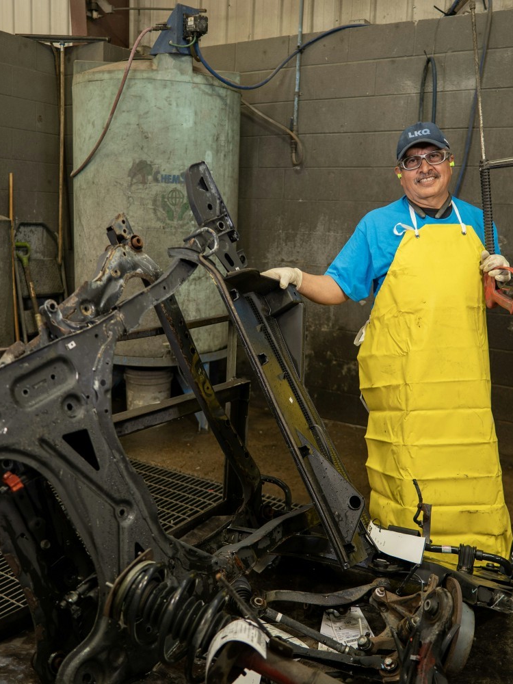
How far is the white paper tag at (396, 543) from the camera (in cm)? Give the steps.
Opposite edges: (368, 534), (423, 550)
Actual size: about 17.2 cm
Apparent size = sqrt((423 - 368)^2 + (550 - 534)^2) = 57 px
Focal length: about 670 px
Distance from the camera = focal length * actual size / apparent size = 670 * 17.2 / 57 = 202.2 cm
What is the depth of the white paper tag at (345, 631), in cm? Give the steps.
Opposite edges: (319, 631), (372, 631)
Actual size: about 14.8 cm
Apparent size = 372 - 319 = 53 px
Distance from the camera = focal length * actual size / apparent size = 670 * 14.8 / 53 = 187.1 cm
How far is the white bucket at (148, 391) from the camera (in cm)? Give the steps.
Opposite edges: (123, 377), (172, 377)
Actual size: about 31.9 cm
Apparent size = 172 - 123 = 49 px
Distance from the camera = focal length * actual size / apparent size = 670 * 31.9 / 49 = 436.2 cm
